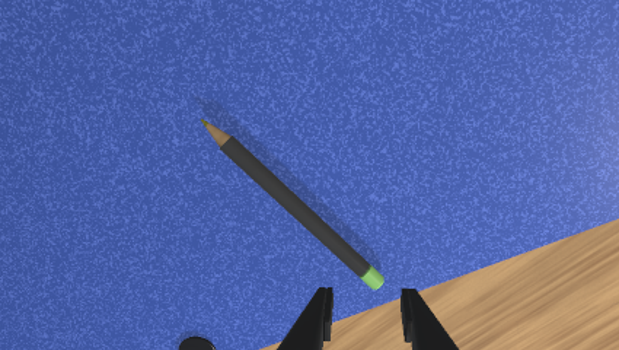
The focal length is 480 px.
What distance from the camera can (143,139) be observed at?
22.2 cm

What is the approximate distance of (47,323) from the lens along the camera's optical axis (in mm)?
264

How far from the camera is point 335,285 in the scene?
0.234 meters

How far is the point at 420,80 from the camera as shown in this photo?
19.6 cm

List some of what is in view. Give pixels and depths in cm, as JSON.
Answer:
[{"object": "pen", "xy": [294, 206], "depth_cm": 21.4}]

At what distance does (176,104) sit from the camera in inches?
8.44

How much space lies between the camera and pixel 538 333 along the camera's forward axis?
22.9 cm

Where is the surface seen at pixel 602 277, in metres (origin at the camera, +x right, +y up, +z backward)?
(0.142, -0.050, -0.214)

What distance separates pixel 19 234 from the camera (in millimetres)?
247

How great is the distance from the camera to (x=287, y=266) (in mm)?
234
